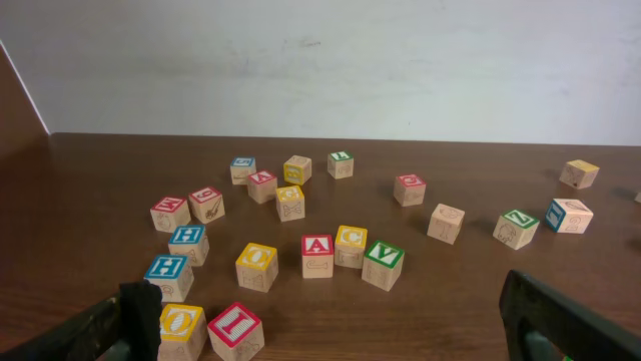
> Tap the block @ 256,262 on its right side, camera view. Does the block @ 256,262 end up closer or farther, relative to the cube @ 384,256? Format: JSON
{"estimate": "farther"}
> If the cube @ 384,256 started tipping sideways toward the block @ 256,262, which side of the cube @ 384,256, left or right as the camera sees it, would need a brace? Format: JSON
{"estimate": "left"}
